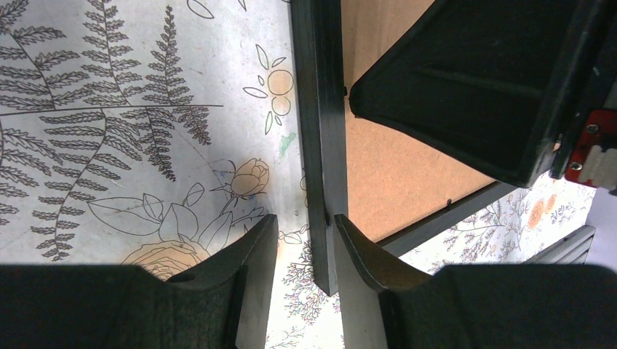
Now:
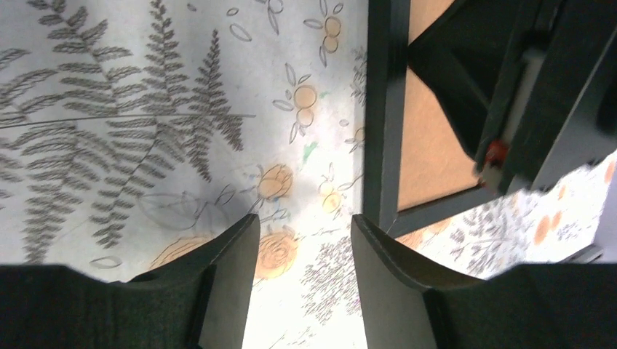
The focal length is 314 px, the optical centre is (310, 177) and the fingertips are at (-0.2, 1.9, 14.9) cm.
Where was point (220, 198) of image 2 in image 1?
[188, 198]
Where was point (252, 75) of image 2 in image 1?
[216, 59]
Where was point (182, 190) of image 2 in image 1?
[142, 192]
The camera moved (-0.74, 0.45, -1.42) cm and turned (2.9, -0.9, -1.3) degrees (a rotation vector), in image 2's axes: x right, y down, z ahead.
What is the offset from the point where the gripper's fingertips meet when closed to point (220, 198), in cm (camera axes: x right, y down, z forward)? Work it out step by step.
Match in image 1: (188, 198)
Lens distortion: small
Without the rotation = (188, 198) rotated by (-2.9, 0.9, 1.3) degrees = (192, 211)
Parallax in x = 192 - 220 = -28 px
Pixels from centre = 192 - 310 = -118 px
Depth = (focal length · move right - pixels from centre · move ahead) / parallax = (314 · (-0.74) - (-118) · (-1.42)) / (-28) = (-232.36 - 167.56) / (-28) = -399.92 / (-28) = 14.3 cm
Right of the camera = (x - centre x) · depth / focal length = (220 - 310) · 14.3 / 314 = -4.1 cm
Down from the camera = (y - centre y) · depth / focal length = (198 - 177) · 14.3 / 314 = 1.0 cm
From the fingertips = (right, down, depth) - fingertips = (-4.1, 1.0, 14.3) - (-0.2, 1.9, 14.9) = (-3.9, -0.9, -0.6) cm
Would the fingertips close on that exact spot? maybe
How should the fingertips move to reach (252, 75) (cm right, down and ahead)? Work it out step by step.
Match in image 1: (216, 59)
Lens distortion: small
Without the rotation = (216, 59) rotated by (-2.9, 0.9, 1.3) degrees = (225, 75)
Parallax in x = 225 - 252 = -27 px
Pixels from centre = 225 - 310 = -85 px
Depth = (focal length · move right - pixels from centre · move ahead) / parallax = (314 · (-0.74) - (-85) · (-1.42)) / (-27) = (-232.36 - 120.7) / (-27) = -353.06 / (-27) = 13.1 cm
Right of the camera = (x - centre x) · depth / focal length = (252 - 310) · 13.1 / 314 = -2.4 cm
Down from the camera = (y - centre y) · depth / focal length = (75 - 177) · 13.1 / 314 = -4.3 cm
From the fingertips = (right, down, depth) - fingertips = (-2.4, -4.3, 13.1) - (-0.2, 1.9, 14.9) = (-2.2, -6.2, -1.8) cm
Would the fingertips close on that exact spot? no
